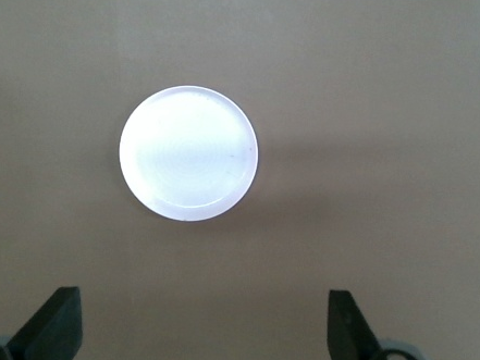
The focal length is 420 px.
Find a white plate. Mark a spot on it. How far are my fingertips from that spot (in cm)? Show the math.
Where the fingertips would meet: at (208, 299), depth ≈ 16.4 cm
White plate: at (188, 147), depth ≈ 57.9 cm
Forward = object depth − fingertip depth = 57.9 − 16.4 = 41.5 cm
Right of the fingertips ≈ -5.5 cm
Down from the fingertips ≈ -5.9 cm
Total distance = √(forward² + right² + down²) = √(41.5² + (-5.5)² + (-5.9)²) = 42.3 cm
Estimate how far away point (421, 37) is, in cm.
56.1
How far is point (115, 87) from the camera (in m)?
0.565
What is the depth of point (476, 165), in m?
0.593
